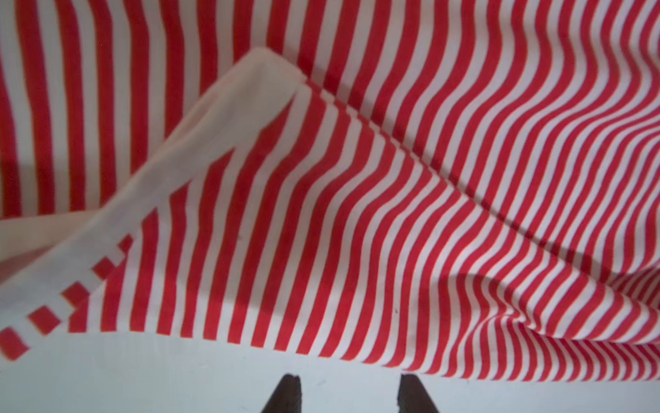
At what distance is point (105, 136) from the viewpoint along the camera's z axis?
103 millimetres

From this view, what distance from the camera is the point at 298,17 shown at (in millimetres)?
99

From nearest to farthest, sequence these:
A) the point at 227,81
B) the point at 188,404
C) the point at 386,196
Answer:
the point at 227,81
the point at 386,196
the point at 188,404

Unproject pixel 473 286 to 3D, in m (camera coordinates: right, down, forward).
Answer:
(0.069, 0.036, 0.137)

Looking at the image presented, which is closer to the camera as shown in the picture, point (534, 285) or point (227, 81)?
point (227, 81)

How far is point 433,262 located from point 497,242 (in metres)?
0.030

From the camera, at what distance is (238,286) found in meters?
0.122

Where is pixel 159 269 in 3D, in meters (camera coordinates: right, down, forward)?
(-0.064, 0.023, 0.117)

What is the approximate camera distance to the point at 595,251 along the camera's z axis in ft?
0.464

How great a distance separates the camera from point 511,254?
0.132m

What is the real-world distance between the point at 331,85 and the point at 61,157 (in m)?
0.091

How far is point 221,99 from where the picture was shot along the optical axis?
0.098 metres

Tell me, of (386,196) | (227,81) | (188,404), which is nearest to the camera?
(227,81)

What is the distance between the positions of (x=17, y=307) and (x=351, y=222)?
111mm

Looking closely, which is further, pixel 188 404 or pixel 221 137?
pixel 188 404

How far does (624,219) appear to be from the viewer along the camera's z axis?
0.138m

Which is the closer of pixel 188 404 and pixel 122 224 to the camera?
pixel 122 224

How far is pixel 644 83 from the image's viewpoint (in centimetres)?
11.4

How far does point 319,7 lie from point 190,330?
123 millimetres

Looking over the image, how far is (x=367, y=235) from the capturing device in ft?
0.410

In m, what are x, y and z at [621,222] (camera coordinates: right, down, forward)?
(0.145, 0.007, 0.138)

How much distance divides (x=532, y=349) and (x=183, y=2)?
200mm

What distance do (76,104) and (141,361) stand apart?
0.096 meters
